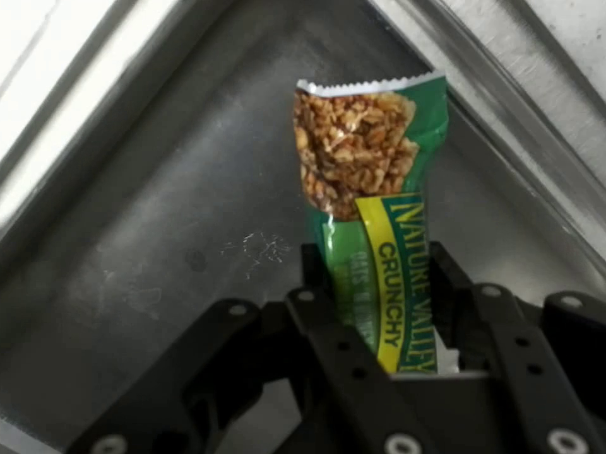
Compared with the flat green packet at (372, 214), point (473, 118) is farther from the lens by 10.1 centimetres.
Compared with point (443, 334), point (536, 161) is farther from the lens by 10.6 centimetres.
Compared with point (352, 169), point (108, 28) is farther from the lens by 6.9 centimetres.
